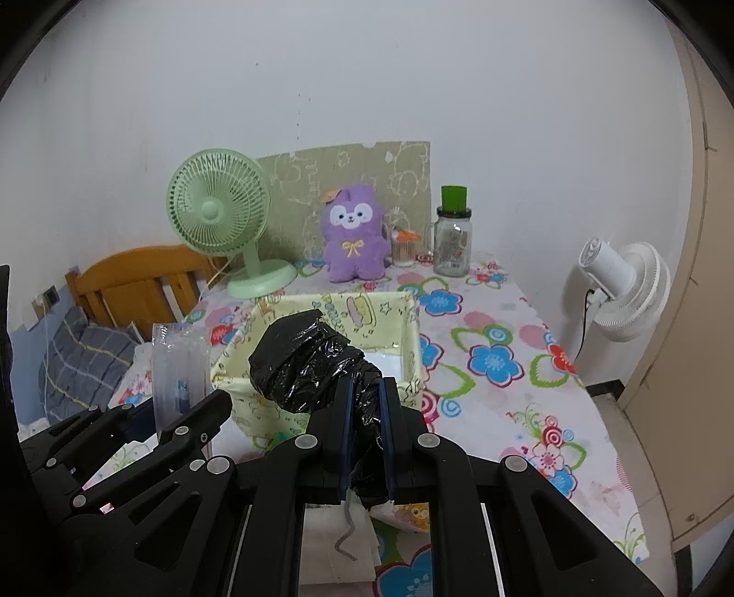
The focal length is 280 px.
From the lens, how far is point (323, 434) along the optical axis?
0.08m

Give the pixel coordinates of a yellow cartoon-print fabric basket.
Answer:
(404, 312)

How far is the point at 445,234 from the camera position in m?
0.53

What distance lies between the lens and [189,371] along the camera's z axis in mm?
125

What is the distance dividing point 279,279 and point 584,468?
62.4 centimetres

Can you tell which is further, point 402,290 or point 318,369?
point 402,290

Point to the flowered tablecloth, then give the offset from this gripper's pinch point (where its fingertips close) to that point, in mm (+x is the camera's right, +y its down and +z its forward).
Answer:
[505, 322], offset (230, -24, 297)

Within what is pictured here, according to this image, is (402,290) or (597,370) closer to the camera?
(402,290)

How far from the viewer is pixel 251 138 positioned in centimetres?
54.7

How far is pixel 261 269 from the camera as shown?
638mm

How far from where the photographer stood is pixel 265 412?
247 mm

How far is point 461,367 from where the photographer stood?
13.97 inches

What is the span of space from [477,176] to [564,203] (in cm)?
27.0

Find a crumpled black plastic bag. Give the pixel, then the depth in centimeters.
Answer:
(317,368), 12.5 centimeters

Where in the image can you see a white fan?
(620, 294)

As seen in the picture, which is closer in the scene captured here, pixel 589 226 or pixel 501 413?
pixel 501 413

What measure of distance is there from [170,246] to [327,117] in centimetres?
57.1

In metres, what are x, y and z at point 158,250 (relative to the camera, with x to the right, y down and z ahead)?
(-0.625, -0.195, 0.672)

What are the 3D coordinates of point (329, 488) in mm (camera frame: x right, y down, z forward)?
(-9, 45, 63)

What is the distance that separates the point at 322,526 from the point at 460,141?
714 millimetres

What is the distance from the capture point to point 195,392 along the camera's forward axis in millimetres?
126
